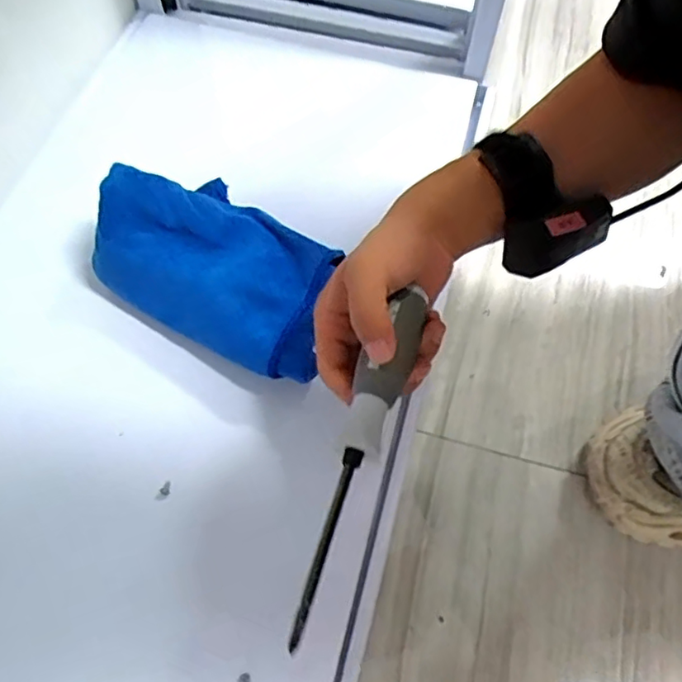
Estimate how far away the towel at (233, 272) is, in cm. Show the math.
Edges: (98, 202), (313, 317)
Real span ≈ 18.5 cm
Span in the image = √((313 − 98)² + (317 − 202)²) = 244 px
Focal length ≈ 590 px
Distance from the camera = focal length × real span ÷ span in the image = 590 × 18.5 ÷ 244 = 44.7 cm
